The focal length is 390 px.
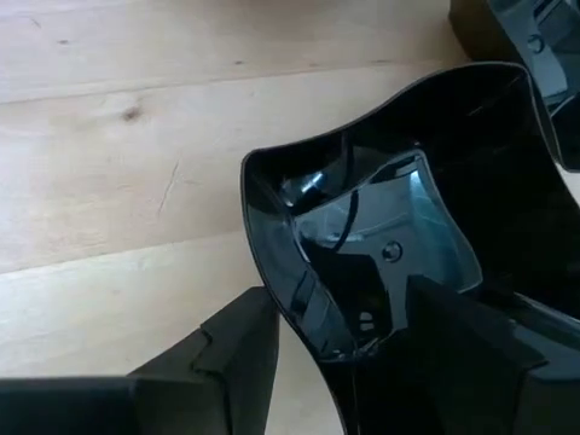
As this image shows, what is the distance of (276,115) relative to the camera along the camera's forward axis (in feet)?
0.43

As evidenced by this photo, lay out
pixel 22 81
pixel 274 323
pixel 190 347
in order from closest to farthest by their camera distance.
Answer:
pixel 190 347 → pixel 274 323 → pixel 22 81

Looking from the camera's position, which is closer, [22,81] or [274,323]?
[274,323]

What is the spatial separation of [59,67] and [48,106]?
0.041ft

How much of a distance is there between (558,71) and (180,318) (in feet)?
0.52

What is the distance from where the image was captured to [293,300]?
110mm

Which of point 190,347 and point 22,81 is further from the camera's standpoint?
point 22,81

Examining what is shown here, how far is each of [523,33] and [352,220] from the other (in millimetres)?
89

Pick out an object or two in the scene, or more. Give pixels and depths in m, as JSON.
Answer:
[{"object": "wavy black plate", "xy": [433, 230], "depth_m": 0.128}]

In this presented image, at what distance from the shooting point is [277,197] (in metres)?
0.12

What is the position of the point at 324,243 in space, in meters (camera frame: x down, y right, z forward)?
(0.008, 0.011, 0.122)

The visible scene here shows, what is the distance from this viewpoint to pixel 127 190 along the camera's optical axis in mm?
121

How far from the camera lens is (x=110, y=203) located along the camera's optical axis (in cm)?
12.0

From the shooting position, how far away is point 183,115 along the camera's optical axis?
125 millimetres

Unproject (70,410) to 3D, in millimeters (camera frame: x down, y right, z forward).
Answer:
(18, -20, 37)

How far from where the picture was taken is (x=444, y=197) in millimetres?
128

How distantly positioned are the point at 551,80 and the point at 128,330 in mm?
169

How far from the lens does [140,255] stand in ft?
0.40
